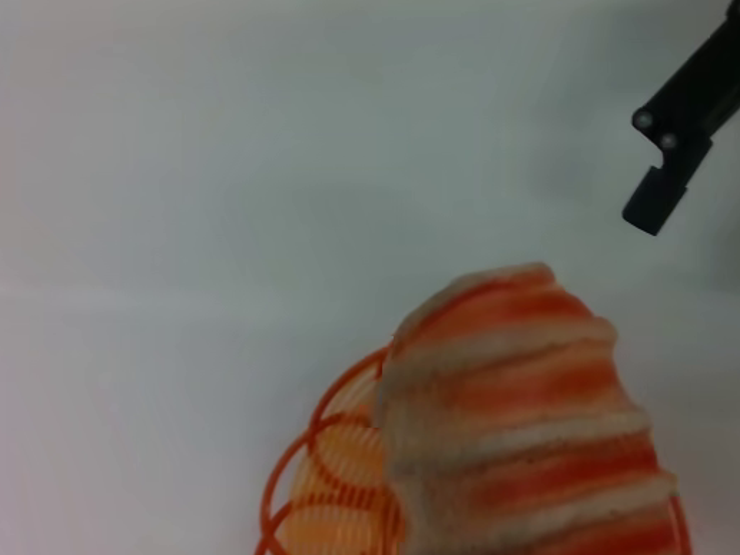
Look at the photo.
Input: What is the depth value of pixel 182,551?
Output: 330 millimetres
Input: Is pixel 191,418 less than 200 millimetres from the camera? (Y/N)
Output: N
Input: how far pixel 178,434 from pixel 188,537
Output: 40 millimetres
